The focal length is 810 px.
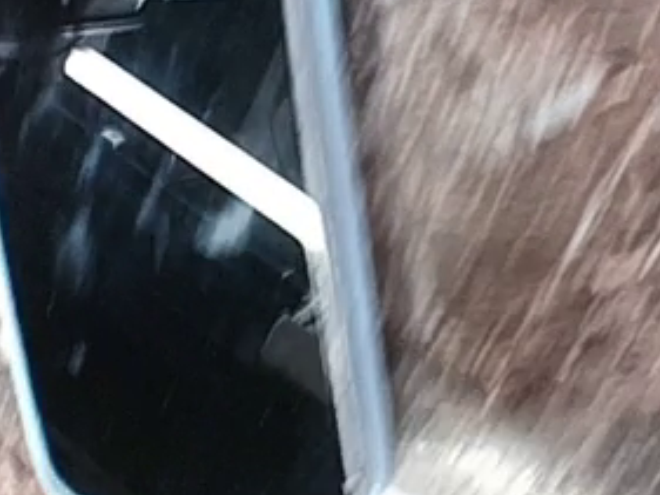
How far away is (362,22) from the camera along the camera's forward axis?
5.57 inches

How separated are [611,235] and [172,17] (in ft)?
0.28

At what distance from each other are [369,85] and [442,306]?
42mm

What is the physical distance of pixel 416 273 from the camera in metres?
0.15

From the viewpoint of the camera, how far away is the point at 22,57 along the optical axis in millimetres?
142

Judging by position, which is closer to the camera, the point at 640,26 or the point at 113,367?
the point at 640,26

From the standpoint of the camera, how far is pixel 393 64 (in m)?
0.14

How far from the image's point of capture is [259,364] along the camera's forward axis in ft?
0.46

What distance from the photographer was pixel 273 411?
0.14m

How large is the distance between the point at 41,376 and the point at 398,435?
7.2 centimetres

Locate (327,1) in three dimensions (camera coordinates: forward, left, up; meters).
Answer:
(0.127, 0.001, 0.040)

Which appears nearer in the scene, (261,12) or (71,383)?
(261,12)

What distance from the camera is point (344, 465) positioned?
0.14 meters

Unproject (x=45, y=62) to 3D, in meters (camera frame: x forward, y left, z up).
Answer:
(0.140, 0.053, 0.033)

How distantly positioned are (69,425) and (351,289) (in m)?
0.07

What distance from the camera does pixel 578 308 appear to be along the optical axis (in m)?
0.14

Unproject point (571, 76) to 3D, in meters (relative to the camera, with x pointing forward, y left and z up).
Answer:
(0.134, -0.042, 0.030)

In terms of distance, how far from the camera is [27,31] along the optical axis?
140 mm

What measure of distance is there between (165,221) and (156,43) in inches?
1.21

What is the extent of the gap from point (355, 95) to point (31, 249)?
0.227 ft
